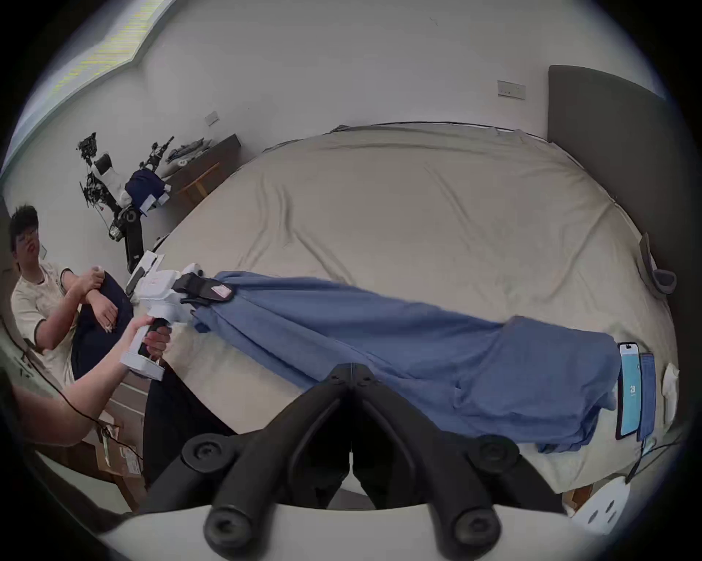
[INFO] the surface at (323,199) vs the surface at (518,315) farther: The surface at (323,199)
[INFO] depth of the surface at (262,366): 0.272m
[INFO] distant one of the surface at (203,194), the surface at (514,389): The surface at (203,194)
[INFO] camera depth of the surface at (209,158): 1.167m
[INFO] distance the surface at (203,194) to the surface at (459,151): 1.604m
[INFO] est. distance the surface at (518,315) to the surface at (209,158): 1.888m
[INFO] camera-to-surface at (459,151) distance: 0.584m
